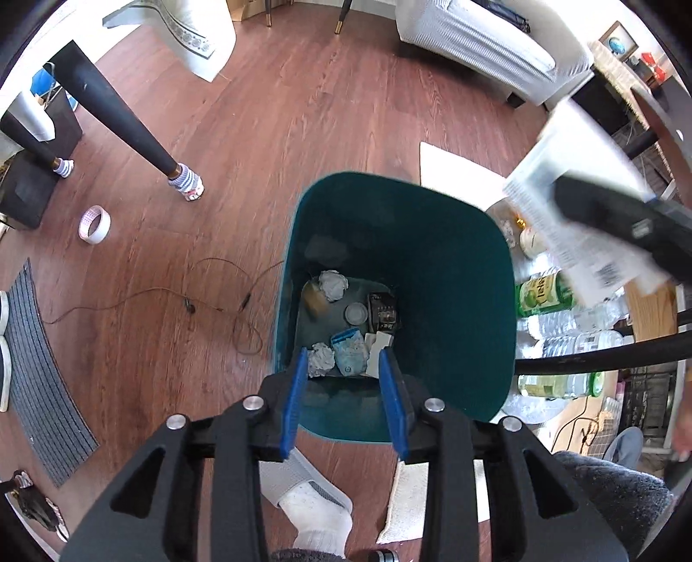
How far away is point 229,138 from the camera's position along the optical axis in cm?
51.1

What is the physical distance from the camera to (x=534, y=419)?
14.88 inches

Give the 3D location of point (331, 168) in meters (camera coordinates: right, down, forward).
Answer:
(-0.026, -0.258, 0.541)

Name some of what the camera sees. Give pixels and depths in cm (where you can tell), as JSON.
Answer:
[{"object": "carton", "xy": [575, 234]}, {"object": "tape roll", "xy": [94, 224]}, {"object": "striped sock", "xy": [186, 186], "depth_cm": 42.3}, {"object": "blurred brown paper cup", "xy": [314, 301], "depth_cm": 45.8}, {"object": "thin wire", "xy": [192, 298]}, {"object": "teal trash bin", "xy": [454, 260], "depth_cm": 31.1}]

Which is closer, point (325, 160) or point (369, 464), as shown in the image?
point (369, 464)

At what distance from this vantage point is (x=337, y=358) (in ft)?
1.434

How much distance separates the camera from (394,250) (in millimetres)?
371

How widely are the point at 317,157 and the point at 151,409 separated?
63.3 centimetres

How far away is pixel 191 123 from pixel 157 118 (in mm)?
136

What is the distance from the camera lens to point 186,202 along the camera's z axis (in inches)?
18.21

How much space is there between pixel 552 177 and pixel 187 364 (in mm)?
530

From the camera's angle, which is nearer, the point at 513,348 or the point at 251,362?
the point at 513,348

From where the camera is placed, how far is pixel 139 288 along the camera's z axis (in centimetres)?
41.0

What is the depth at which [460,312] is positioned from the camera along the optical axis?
0.309 metres

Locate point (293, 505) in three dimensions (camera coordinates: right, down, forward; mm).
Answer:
(-85, 373, 333)

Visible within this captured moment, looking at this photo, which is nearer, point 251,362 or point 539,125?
point 251,362

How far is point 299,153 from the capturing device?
535mm

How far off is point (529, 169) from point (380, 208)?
18.4cm
